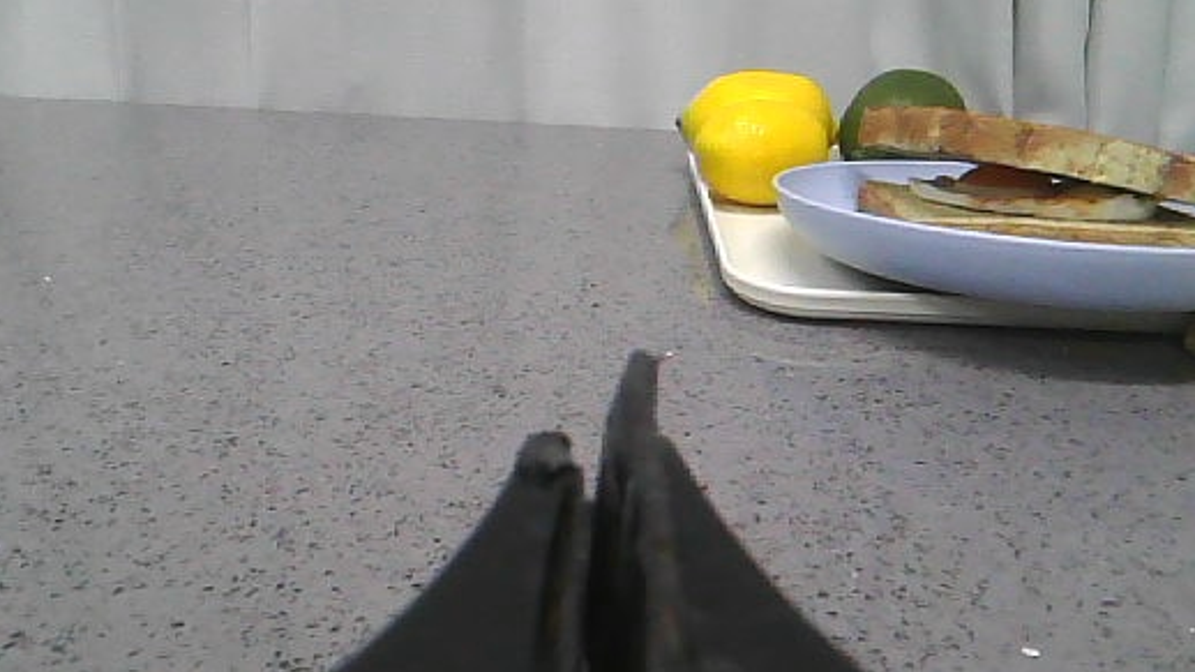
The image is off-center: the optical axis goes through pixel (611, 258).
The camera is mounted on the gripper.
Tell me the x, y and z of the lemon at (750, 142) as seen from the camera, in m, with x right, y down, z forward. (0.072, -0.060, 0.581)
